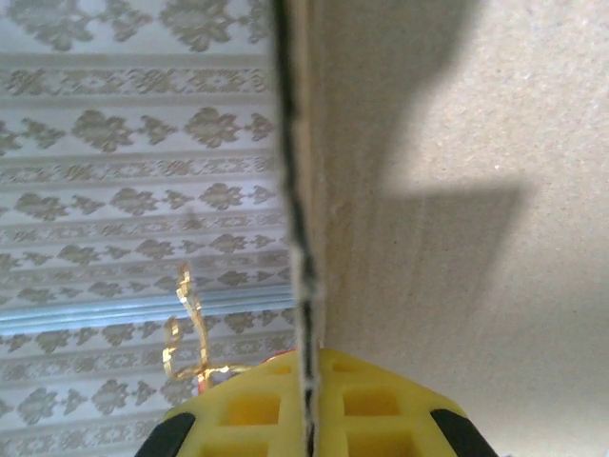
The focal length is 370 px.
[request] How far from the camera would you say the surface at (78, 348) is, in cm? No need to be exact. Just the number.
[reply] 81
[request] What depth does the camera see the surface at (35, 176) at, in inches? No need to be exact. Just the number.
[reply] 20
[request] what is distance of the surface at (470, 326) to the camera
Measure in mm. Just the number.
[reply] 109
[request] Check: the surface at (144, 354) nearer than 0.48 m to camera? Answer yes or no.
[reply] no
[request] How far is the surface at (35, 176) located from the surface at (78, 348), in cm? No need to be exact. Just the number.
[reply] 47
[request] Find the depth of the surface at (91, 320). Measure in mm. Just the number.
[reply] 833
